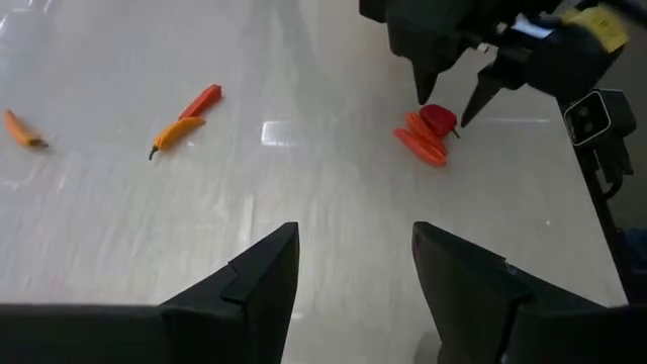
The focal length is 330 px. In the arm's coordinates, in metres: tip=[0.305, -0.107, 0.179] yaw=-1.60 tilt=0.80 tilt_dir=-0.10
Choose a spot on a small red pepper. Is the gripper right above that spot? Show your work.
Small red pepper: pixel (439, 117)
Where the gripper would land: (324, 302)
Offset right in the picture ~ 0.111 m
Offset up in the picture ~ 0.168 m
Picture right, in the arm's axes = (cos(yaw), sin(yaw)) = (cos(-1.60), sin(-1.60)) = (-0.029, -1.000)
Picture up, in the arm's axes = (-sin(yaw), cos(yaw)) = (1.000, -0.029)
Move = offset right * picture right + offset up * picture up = 0.111 * (-0.029, -1.000) + 0.168 * (1.000, -0.029) = (0.165, -0.116) m
Goal = tip + move = (0.305, -0.107) + (0.165, -0.116) = (0.470, -0.223) m
Length of the move = sqrt(0.165**2 + (-0.116)**2) = 0.202 m
Lined up (within 0.02 m)? 0.202 >= 0.02, so no
